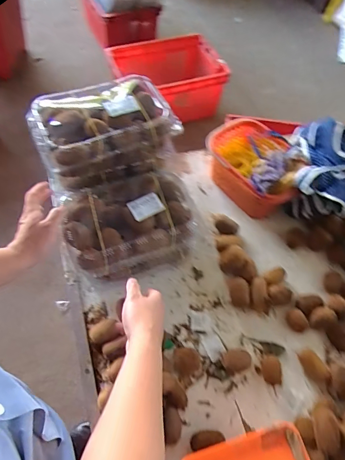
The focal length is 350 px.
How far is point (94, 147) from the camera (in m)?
0.692
